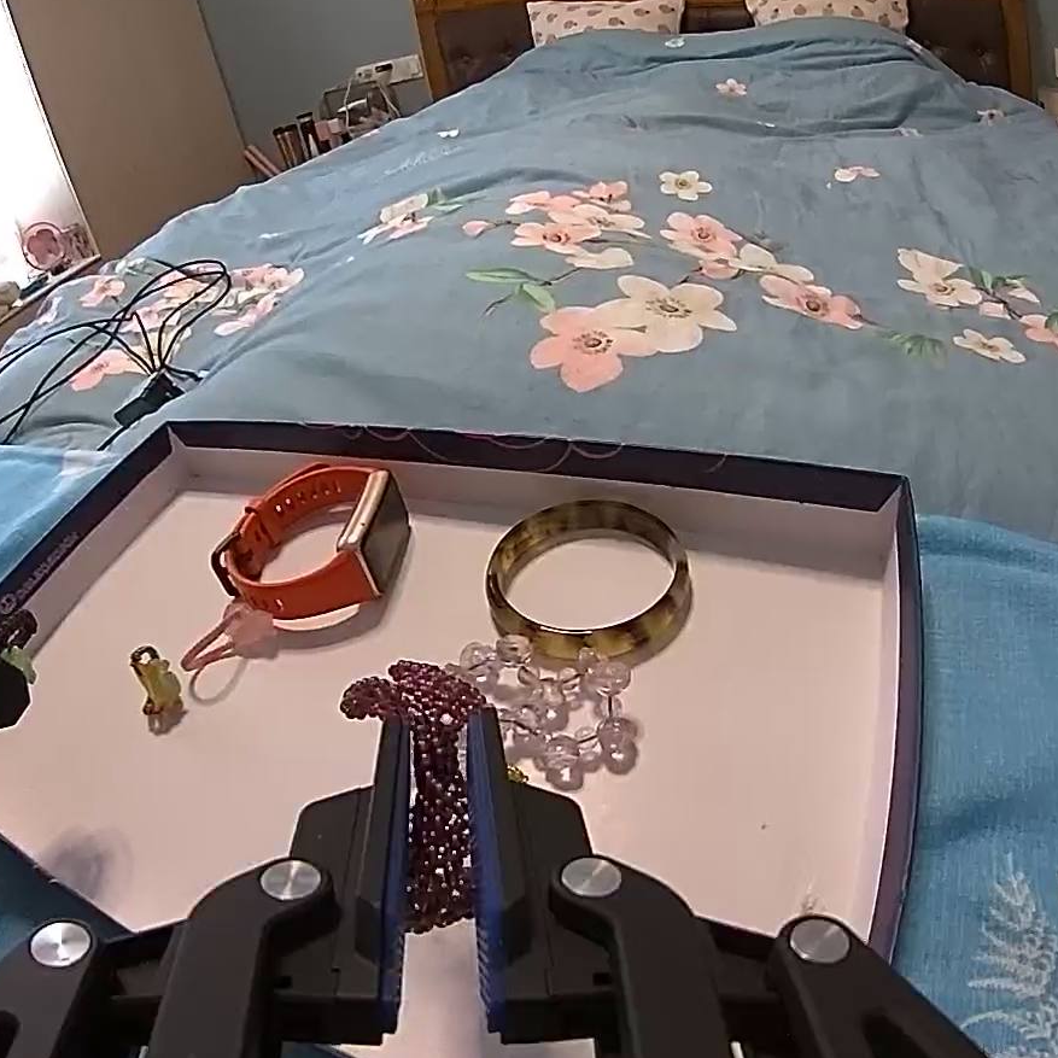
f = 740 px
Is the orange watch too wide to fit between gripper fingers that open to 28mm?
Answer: Yes.
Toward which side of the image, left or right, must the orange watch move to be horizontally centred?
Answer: Right.
